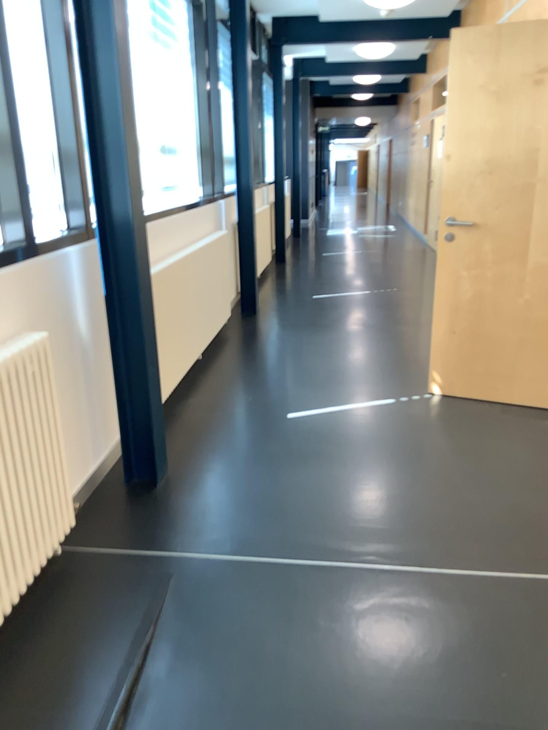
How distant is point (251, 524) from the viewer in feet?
7.94

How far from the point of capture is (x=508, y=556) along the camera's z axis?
217 centimetres

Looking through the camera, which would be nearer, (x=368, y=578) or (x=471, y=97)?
(x=368, y=578)

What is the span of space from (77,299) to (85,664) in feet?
4.45

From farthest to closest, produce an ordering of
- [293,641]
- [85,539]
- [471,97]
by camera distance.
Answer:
[471,97] → [85,539] → [293,641]

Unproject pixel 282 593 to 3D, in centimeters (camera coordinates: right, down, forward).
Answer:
(3, 80, 203)

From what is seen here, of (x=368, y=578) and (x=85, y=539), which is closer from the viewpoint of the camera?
(x=368, y=578)

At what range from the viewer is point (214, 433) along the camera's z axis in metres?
3.29

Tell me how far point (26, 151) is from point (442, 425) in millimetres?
2410

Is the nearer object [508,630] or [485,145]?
[508,630]

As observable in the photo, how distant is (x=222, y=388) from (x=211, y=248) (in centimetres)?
127

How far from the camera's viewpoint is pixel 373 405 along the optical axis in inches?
141

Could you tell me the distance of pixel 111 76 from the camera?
87.2 inches

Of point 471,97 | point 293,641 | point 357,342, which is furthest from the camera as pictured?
point 357,342

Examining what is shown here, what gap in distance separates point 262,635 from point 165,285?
215cm

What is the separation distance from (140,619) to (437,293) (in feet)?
7.92

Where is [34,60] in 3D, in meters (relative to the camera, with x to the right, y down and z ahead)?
(-0.94, -1.17, 2.36)

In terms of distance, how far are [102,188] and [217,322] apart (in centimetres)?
247

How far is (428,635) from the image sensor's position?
6.05 ft

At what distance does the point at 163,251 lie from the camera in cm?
356

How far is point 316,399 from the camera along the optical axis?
3.69m

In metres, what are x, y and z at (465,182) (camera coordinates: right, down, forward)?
(1.04, -0.95, 3.25)

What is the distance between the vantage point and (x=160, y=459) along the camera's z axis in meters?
2.70
